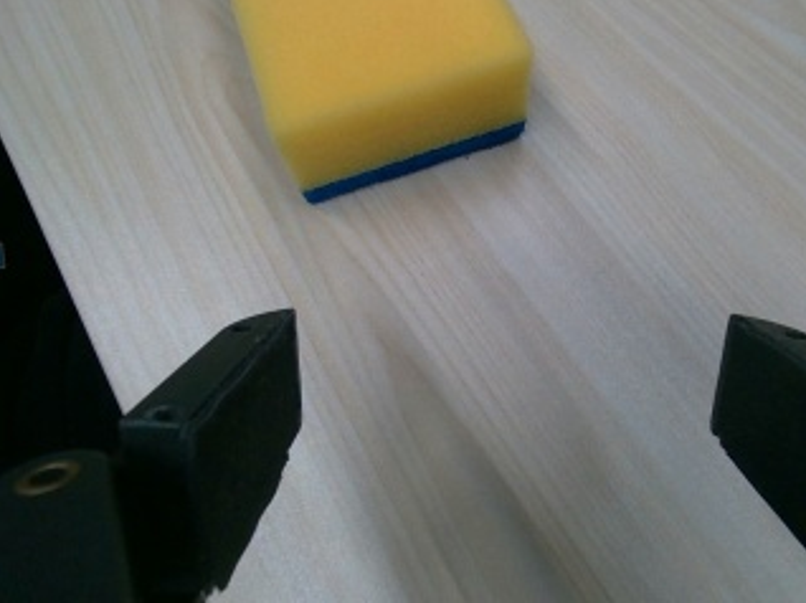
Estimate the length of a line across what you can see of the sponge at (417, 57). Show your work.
Actual size ≈ 6.9 cm
Edge pixels: (261, 103), (521, 28)
Size in the image = √((521 − 261)² + (103 − 28)²) = 271 px
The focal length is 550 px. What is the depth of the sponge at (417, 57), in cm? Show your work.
Depth = focal length × actual size ÷ size in the image = 550 × 6.9 ÷ 271 = 14.0 cm
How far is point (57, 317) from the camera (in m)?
0.257
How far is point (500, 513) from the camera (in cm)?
13.3
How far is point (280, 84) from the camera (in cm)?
13.6
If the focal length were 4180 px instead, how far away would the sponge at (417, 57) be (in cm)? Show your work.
Depth = focal length × actual size ÷ size in the image = 4180 × 6.9 ÷ 271 = 106.4 cm
